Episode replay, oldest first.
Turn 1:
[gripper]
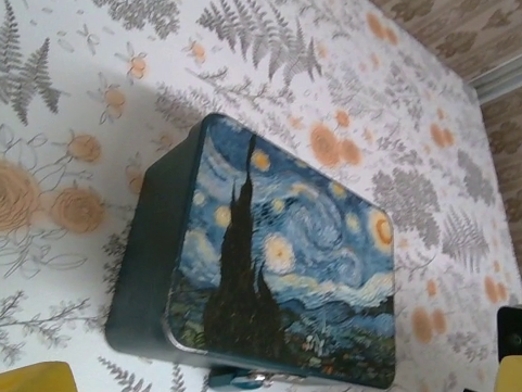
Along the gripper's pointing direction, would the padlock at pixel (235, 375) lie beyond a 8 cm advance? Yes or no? yes
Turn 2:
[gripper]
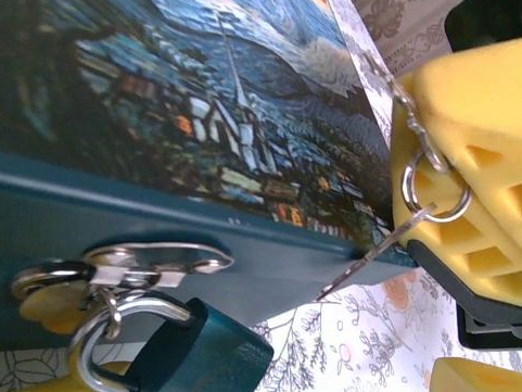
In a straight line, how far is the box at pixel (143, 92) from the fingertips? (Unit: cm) approx. 6.7 cm
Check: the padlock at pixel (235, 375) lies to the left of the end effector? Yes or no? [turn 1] yes
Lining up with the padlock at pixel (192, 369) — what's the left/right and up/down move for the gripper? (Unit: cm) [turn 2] 1.7 cm left, 1.6 cm up
